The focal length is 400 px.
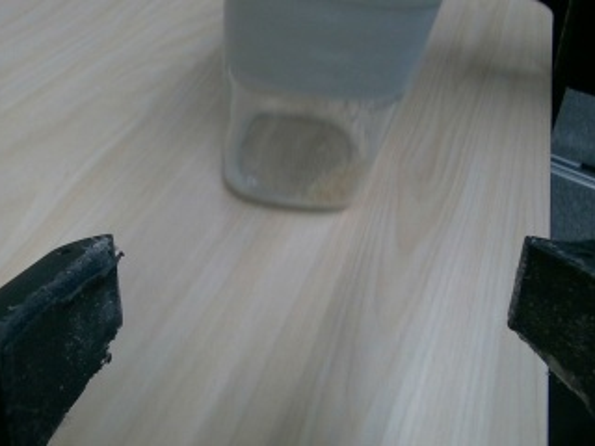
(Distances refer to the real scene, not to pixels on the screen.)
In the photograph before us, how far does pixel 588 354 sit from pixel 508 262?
0.467 feet

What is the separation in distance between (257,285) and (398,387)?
0.223 ft

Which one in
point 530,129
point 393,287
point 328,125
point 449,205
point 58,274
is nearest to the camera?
point 58,274

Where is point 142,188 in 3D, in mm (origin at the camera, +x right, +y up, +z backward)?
(-75, 17, -191)

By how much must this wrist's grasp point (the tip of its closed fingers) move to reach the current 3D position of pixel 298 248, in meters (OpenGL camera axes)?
(-0.005, -0.005, -0.072)

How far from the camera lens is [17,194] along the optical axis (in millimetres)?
178

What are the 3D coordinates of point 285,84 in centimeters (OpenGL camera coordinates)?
(-0.4, 4.8, -14.0)

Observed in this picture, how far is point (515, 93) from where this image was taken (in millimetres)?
295

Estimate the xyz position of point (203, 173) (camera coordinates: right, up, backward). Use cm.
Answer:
(-4.8, 2.5, -20.3)

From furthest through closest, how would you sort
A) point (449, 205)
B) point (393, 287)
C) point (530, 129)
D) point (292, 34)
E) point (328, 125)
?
point (530, 129) → point (449, 205) → point (393, 287) → point (328, 125) → point (292, 34)

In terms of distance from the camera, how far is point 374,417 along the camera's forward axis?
0.481 ft

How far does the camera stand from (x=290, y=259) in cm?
18.1

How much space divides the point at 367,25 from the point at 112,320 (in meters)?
0.107

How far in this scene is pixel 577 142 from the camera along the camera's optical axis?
54.74 inches

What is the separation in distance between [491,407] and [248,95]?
0.151 meters

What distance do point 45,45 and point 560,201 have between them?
4.340ft

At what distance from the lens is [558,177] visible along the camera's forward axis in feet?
4.126

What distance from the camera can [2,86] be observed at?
21.9 centimetres

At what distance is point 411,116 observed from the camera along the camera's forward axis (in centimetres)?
25.9

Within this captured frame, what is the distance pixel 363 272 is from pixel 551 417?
0.297 ft

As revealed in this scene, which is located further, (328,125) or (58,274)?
(328,125)

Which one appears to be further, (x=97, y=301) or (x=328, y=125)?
(x=328, y=125)

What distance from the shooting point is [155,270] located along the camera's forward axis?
0.167 m

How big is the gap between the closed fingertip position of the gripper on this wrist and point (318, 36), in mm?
65

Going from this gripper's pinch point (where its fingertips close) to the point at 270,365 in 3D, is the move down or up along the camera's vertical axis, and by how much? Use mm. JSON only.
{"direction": "down", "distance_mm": 47}

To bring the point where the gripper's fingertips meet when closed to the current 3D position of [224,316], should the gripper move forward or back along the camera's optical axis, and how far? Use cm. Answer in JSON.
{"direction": "forward", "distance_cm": 4.7}

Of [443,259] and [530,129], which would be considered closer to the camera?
[443,259]
